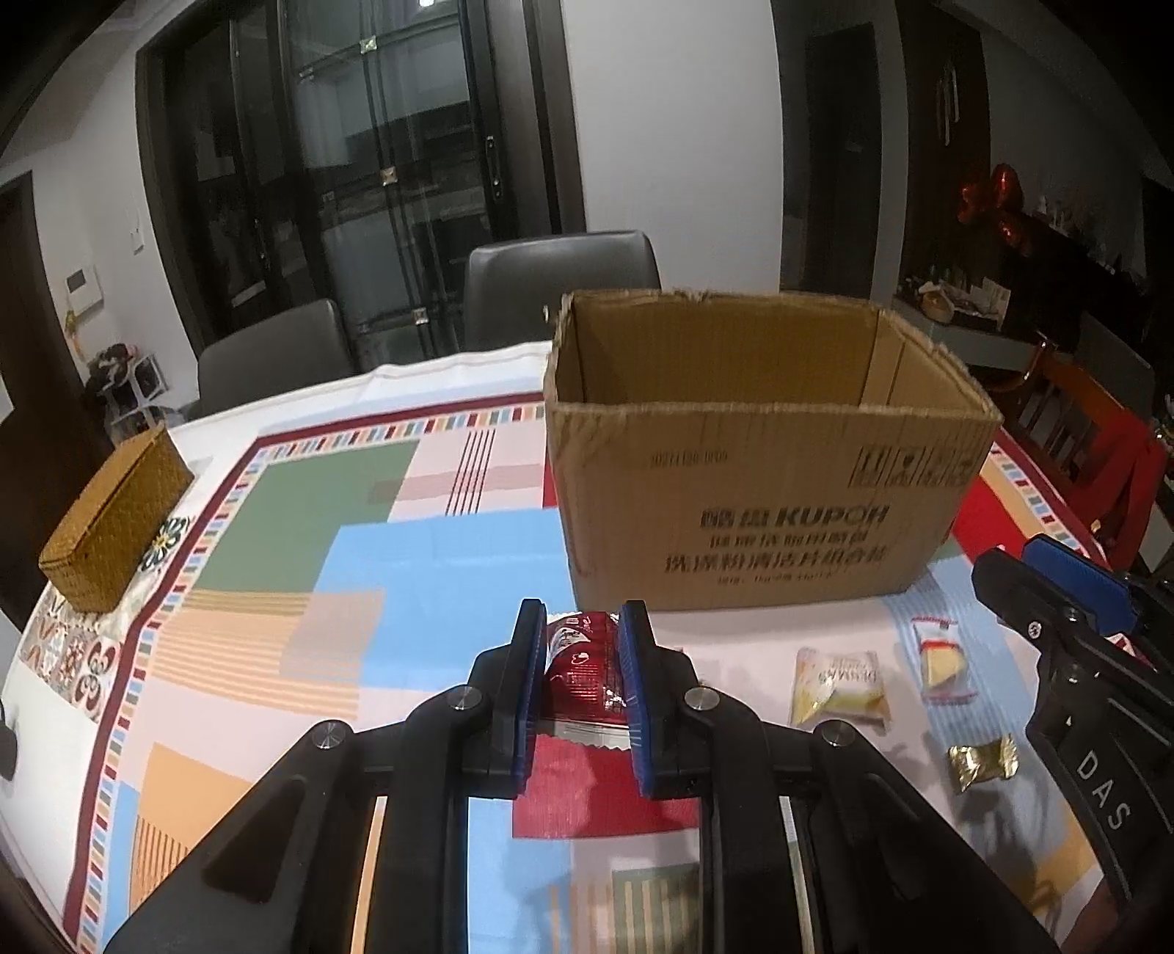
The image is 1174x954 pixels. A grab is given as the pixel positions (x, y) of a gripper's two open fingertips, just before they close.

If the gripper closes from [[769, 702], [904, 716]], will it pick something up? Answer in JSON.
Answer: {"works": true}

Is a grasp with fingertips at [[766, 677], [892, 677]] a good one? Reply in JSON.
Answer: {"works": true}

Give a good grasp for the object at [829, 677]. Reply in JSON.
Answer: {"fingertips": [[763, 697], [886, 672]]}

